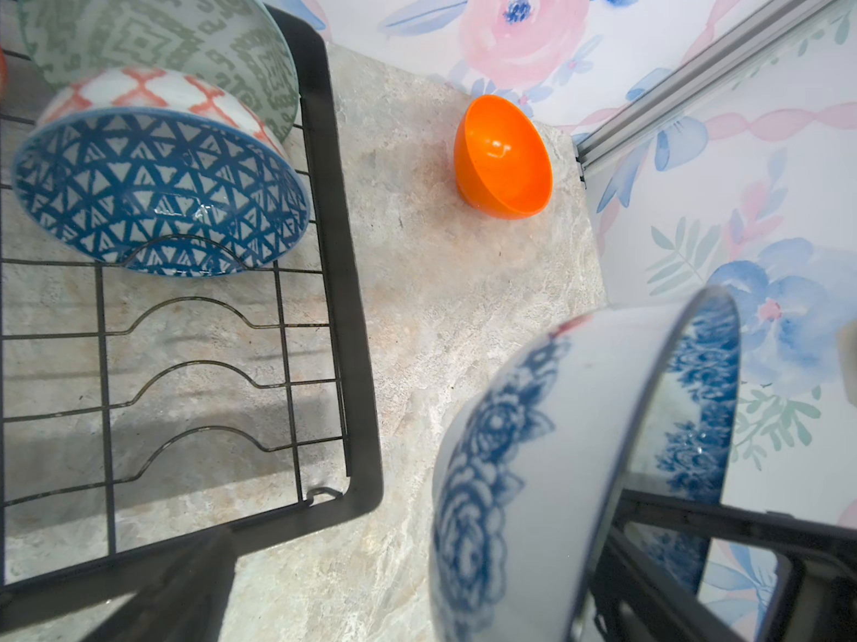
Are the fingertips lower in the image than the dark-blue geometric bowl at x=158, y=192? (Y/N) Y
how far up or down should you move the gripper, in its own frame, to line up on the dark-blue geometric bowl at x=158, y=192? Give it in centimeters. up by 6.3cm
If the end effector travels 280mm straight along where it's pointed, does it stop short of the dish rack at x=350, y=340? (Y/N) N
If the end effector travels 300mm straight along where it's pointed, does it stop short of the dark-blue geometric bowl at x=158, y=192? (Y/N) N
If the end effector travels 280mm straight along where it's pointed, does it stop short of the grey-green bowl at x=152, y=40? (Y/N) N
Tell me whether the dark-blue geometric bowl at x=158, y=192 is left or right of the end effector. left
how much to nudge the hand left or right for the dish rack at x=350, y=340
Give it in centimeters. left by 3.5cm
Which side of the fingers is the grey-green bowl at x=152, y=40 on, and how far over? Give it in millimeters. left by 148mm
